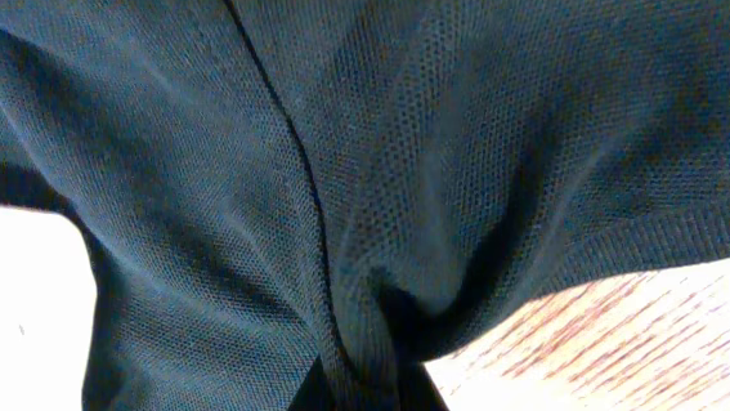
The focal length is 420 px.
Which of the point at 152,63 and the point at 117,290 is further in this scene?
the point at 117,290

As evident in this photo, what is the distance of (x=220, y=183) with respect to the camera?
110 mm

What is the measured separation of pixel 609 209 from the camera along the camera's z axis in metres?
0.10

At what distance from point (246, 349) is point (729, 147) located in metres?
0.13

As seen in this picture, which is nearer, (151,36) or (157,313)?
(151,36)

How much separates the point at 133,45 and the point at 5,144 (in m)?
0.06

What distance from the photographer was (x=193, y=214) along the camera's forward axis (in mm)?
115

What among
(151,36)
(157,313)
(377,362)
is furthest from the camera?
(157,313)

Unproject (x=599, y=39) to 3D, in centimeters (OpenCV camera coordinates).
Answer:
(5.0, -3.6, 8.7)

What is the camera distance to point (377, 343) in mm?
82

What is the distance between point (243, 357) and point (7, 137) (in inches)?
3.68

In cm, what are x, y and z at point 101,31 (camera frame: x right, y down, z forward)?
(-6.4, -4.2, 10.1)

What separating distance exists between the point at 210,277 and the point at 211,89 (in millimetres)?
50

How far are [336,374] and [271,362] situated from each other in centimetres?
5.3

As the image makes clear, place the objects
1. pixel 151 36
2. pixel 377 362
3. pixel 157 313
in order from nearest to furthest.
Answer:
pixel 377 362 → pixel 151 36 → pixel 157 313

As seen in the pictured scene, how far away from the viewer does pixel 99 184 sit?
0.11 m

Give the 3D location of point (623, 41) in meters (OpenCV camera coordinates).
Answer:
(0.056, -0.035, 0.087)

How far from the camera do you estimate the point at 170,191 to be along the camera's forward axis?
114 mm

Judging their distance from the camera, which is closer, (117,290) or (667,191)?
(667,191)

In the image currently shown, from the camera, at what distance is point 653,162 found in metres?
0.09

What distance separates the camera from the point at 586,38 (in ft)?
0.29

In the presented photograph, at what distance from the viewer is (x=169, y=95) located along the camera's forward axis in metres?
0.11

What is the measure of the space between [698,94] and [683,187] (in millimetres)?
20
